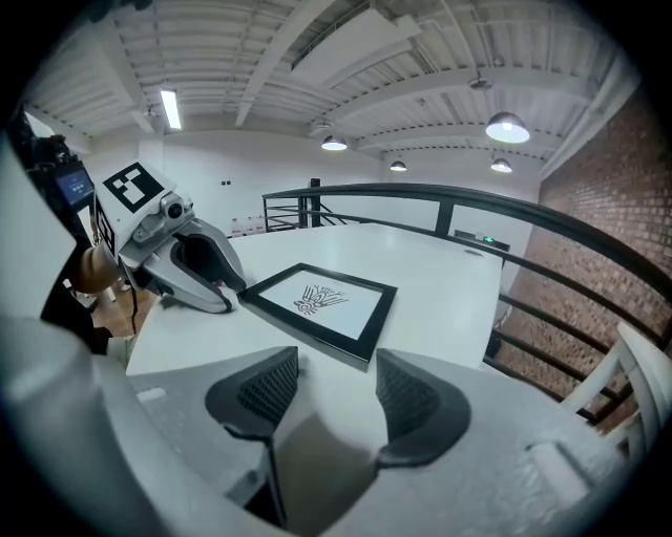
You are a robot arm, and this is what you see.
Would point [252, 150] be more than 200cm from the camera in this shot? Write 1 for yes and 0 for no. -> 1
